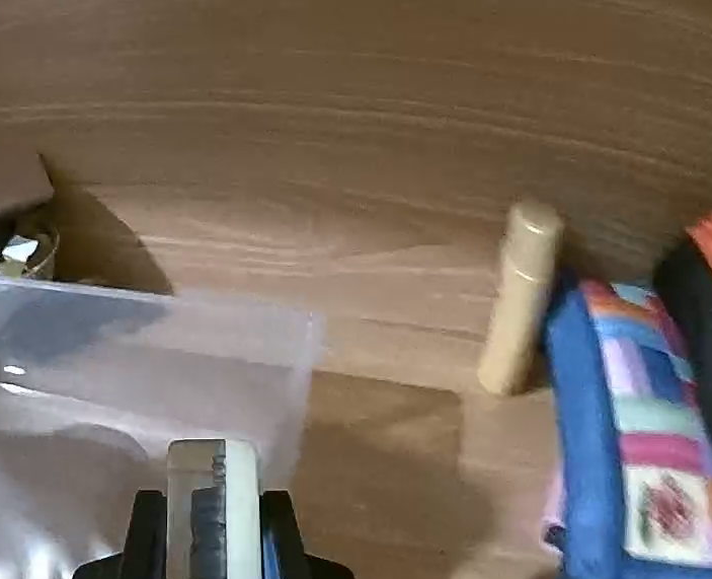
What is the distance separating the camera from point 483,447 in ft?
1.01

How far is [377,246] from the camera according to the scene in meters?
0.36

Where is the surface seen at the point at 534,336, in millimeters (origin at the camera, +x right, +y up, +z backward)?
(94, -22, -317)

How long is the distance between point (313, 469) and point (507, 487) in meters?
0.10

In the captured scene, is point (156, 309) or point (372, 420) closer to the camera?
point (156, 309)

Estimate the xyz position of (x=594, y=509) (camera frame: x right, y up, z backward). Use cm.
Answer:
(9.1, -7.6, -20.9)

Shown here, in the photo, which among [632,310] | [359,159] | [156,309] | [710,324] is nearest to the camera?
[710,324]

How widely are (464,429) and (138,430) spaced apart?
169 mm

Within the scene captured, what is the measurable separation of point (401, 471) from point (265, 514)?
0.645 ft

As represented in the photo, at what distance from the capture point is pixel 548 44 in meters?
0.29

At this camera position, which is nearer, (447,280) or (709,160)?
(709,160)

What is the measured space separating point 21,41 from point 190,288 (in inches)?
7.59

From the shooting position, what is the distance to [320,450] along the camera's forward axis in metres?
0.30

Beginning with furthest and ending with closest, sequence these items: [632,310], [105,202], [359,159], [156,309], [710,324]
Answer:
1. [105,202]
2. [359,159]
3. [632,310]
4. [156,309]
5. [710,324]

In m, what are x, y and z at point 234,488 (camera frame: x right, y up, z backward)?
(-0.021, -0.036, -0.107)

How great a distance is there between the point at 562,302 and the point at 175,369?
0.653 ft

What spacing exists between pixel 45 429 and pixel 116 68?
20.7 cm

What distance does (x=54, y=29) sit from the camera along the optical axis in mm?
313

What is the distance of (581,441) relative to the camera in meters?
0.24

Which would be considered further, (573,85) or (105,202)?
(105,202)

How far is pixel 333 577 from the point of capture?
0.09 metres

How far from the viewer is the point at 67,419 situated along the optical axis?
29.7 cm

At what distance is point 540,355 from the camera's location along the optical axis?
1.210ft
